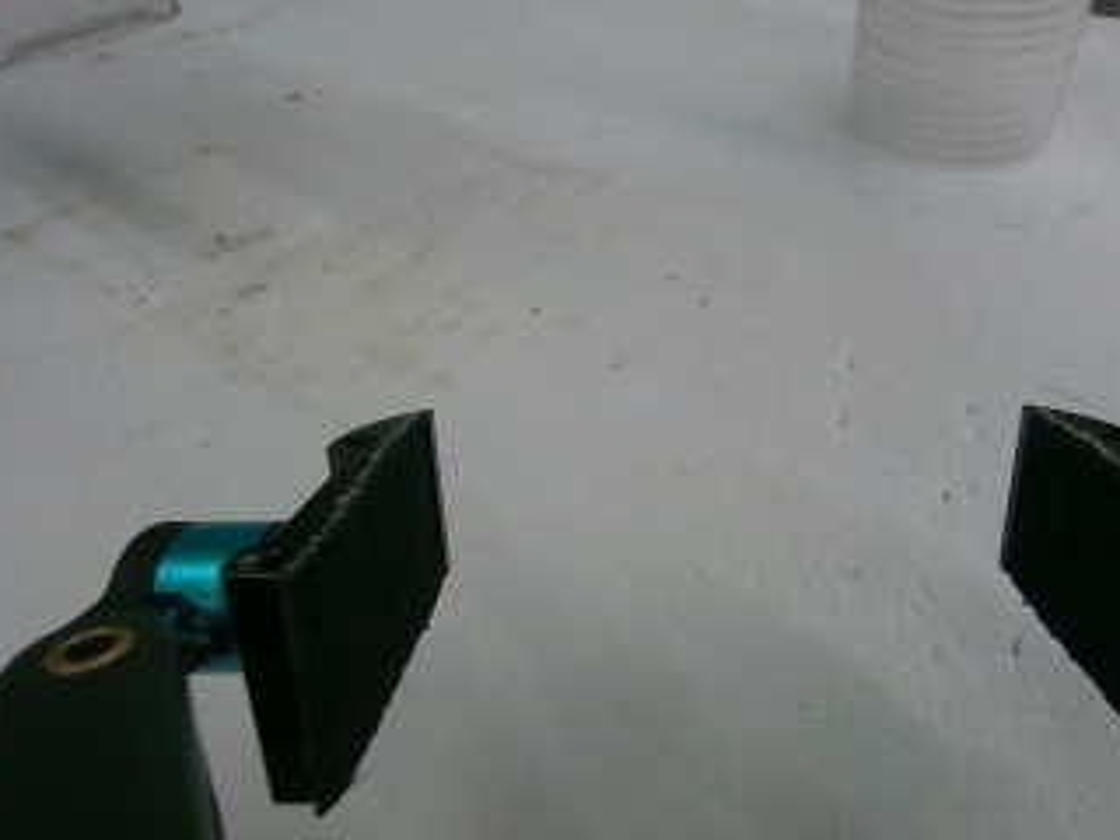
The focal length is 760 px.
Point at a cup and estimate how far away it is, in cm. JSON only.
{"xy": [960, 68], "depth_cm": 22.7}
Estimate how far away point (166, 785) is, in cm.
4.5
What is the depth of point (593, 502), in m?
0.154
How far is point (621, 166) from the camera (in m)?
0.257
